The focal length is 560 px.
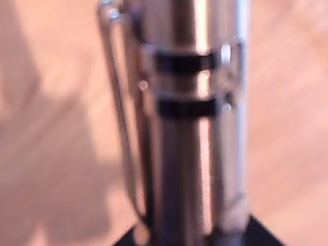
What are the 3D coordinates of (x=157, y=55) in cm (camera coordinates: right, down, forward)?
(-0.1, -0.9, 7.3)

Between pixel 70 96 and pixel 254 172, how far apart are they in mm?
105

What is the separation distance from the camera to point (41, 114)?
0.881ft

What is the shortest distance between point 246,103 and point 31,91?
0.115 m

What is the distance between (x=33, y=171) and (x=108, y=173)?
0.036 meters

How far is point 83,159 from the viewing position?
0.272 m

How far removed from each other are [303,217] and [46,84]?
0.506ft

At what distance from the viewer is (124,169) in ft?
0.910

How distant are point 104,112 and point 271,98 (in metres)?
0.096

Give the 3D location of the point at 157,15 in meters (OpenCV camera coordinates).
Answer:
(-0.001, -0.014, 0.071)

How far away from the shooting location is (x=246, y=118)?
12.03 inches

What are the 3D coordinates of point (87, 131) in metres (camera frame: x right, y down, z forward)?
(-0.037, 0.004, 0.274)

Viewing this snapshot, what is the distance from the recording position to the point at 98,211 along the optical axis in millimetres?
270

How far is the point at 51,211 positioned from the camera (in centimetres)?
26.3

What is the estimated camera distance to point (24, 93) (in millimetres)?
267

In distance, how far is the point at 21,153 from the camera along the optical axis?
0.263 m

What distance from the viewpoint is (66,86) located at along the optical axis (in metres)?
0.275
